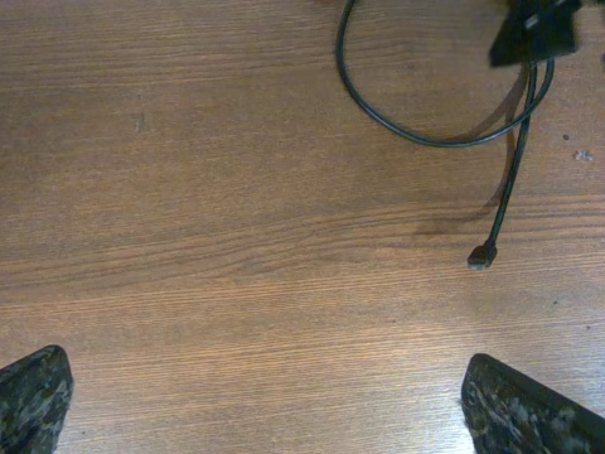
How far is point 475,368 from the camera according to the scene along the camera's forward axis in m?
0.10

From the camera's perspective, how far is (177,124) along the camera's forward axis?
341mm

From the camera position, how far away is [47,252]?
12.49 inches

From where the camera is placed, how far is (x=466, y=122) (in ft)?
1.18

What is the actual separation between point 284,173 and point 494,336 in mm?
214

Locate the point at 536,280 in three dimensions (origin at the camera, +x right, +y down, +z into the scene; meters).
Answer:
(0.190, 0.044, 0.345)

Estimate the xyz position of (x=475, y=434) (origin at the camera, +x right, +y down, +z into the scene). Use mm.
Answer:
(39, 47, 94)

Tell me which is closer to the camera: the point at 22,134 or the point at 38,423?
the point at 38,423

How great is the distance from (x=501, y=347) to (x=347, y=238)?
0.488 ft

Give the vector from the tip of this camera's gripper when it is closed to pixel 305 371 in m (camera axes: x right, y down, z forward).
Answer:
(0.009, 0.079, 0.225)

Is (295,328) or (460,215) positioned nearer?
(295,328)

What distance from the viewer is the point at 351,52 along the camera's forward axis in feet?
1.19

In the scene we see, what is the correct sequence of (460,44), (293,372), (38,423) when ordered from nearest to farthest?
(38,423) < (293,372) < (460,44)

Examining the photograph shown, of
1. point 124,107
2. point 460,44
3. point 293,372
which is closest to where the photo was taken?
point 293,372

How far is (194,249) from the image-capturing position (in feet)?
1.07

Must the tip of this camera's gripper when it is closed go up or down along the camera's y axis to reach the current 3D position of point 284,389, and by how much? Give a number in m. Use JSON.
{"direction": "down", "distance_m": 0.092}

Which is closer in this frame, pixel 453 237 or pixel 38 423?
pixel 38 423

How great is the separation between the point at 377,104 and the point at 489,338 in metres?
0.21

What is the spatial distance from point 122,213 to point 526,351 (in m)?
0.34

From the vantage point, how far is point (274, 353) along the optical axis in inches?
12.59

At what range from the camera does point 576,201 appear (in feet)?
1.17

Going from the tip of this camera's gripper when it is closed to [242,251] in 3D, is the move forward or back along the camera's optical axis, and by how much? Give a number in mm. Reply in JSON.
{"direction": "forward", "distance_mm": 235}

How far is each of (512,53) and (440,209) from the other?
0.406 ft

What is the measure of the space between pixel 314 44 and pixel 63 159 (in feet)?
0.78

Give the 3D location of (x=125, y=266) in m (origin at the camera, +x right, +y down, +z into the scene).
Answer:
(-0.143, 0.032, 0.321)

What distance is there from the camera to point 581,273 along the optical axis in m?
0.35

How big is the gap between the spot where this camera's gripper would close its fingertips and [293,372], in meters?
0.24
